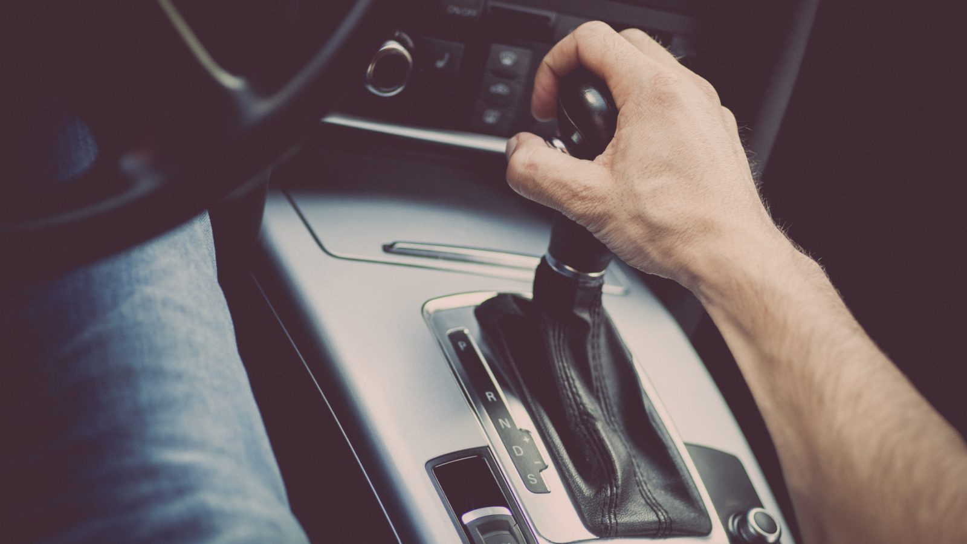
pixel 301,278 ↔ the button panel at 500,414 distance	134 mm
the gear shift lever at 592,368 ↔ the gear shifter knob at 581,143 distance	116 mm
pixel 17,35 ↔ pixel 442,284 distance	254 mm
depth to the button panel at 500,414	532 mm
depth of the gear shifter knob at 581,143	489 mm
